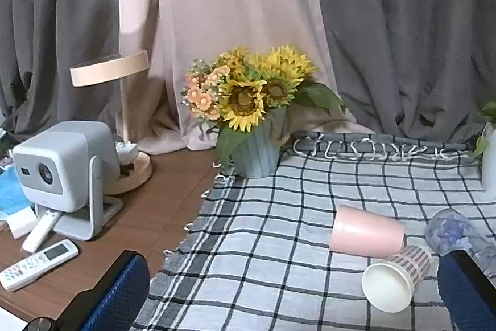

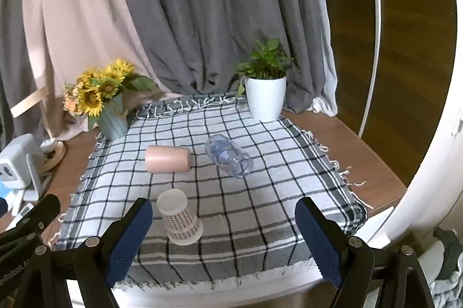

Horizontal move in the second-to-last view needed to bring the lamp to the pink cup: right.
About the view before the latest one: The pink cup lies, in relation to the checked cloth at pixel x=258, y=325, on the right side of it in the image.
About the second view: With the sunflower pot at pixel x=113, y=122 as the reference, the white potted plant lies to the right in the picture.
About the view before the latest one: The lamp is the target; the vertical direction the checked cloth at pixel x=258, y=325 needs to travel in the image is up.
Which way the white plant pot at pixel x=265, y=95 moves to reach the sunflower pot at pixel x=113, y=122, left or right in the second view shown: left.
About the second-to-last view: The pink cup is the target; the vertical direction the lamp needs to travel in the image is down.
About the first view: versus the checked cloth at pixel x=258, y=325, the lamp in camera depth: farther
